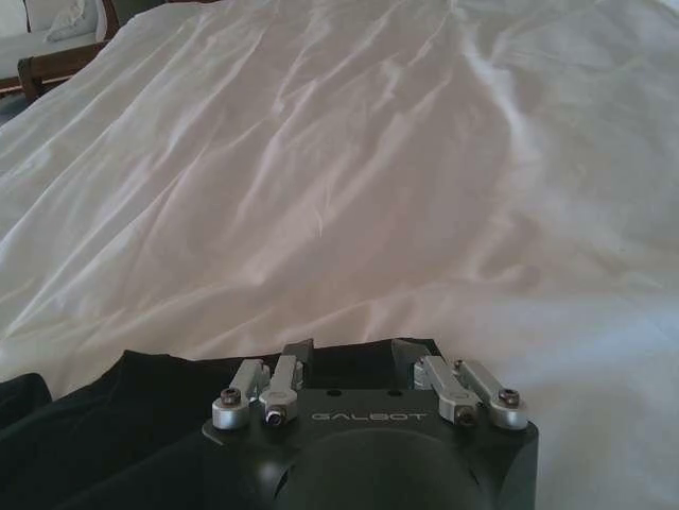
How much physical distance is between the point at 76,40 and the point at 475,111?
9.518ft

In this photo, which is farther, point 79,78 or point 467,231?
point 79,78

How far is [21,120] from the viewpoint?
2.366ft

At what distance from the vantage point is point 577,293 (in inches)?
10.55

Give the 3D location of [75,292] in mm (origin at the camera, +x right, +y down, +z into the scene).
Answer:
(-232, 31, 369)

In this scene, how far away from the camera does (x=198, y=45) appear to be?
2.823 ft

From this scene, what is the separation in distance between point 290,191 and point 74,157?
381mm

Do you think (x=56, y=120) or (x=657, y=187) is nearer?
(x=657, y=187)

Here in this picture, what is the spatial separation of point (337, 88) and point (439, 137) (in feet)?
0.657

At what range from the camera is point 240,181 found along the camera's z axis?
1.487 ft

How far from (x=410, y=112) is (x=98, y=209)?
1.246 feet

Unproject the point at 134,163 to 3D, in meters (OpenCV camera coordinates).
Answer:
(-0.259, -0.123, 0.533)

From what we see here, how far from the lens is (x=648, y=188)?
1.050 ft

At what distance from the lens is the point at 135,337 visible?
0.313m

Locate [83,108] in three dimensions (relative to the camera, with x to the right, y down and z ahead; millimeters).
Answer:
(-451, -267, 737)

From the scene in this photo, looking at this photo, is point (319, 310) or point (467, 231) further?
point (467, 231)

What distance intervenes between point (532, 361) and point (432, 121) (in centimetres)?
30.1

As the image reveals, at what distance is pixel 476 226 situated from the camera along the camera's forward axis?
344 mm

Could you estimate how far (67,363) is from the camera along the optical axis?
305 millimetres

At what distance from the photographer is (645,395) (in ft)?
0.715

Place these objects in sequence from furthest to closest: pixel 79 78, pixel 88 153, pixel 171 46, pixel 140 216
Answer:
pixel 171 46, pixel 79 78, pixel 88 153, pixel 140 216

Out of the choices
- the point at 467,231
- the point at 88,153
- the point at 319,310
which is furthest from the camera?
the point at 88,153

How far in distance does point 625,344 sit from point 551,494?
9.8 cm
